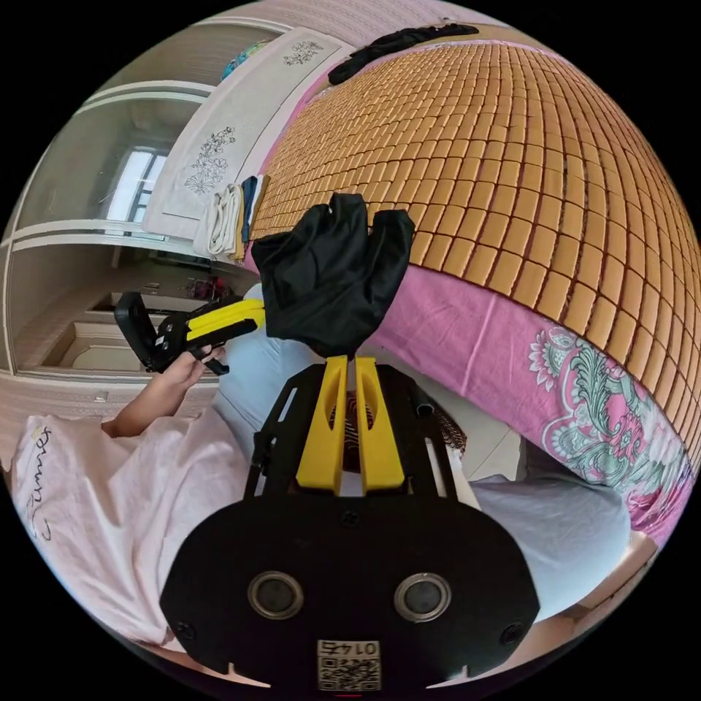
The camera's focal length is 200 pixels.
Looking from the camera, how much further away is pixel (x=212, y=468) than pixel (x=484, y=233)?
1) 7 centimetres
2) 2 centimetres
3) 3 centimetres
3
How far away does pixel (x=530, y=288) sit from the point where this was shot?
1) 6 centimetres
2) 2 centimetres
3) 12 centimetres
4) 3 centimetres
3
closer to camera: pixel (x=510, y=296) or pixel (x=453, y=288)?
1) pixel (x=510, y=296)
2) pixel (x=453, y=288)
1
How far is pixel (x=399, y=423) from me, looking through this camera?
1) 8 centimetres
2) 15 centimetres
1
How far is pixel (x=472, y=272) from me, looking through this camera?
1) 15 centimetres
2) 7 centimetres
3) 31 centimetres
1
